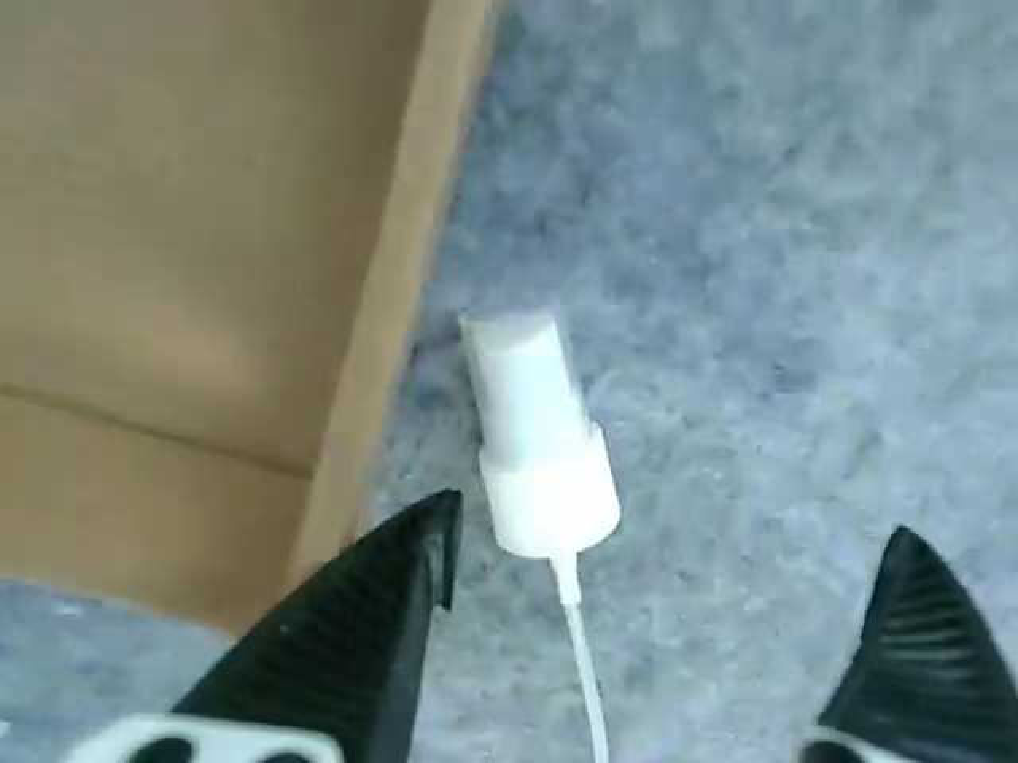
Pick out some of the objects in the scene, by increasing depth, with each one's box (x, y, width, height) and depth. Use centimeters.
1. white spray pump nozzle: [463, 310, 157, 453]; 11.7 cm
2. brown cardboard box: [0, 0, 493, 631]; 12.0 cm

